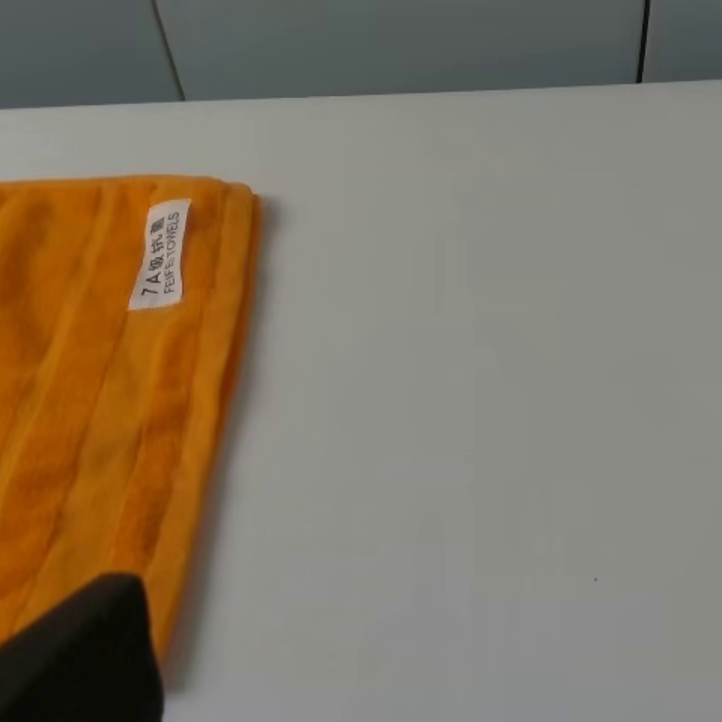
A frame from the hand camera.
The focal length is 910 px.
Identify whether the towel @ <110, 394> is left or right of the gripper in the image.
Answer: Left.
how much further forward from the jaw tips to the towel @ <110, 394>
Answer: About 313 millimeters.
